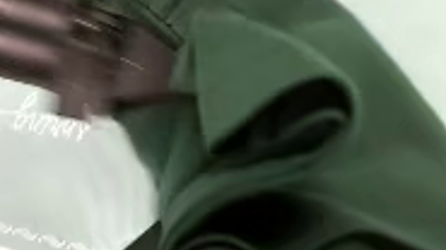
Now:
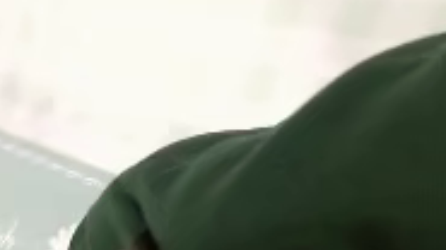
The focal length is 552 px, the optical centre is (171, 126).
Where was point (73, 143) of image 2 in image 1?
out of view
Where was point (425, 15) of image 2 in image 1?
out of view
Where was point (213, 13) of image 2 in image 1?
out of view
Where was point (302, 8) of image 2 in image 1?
out of view
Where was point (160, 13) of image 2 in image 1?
out of view
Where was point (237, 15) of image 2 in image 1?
out of view
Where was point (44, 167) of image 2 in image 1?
out of view
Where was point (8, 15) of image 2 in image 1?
out of view
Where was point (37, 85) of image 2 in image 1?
out of view
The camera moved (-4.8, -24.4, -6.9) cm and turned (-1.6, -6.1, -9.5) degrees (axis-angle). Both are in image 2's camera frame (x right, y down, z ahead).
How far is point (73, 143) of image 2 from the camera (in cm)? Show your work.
Same point in image 1: out of view, so can't triangulate
Estimated depth: about 71.4 cm
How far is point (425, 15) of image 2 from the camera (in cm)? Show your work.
Same point in image 1: out of view, so can't triangulate
Estimated depth: about 47.3 cm
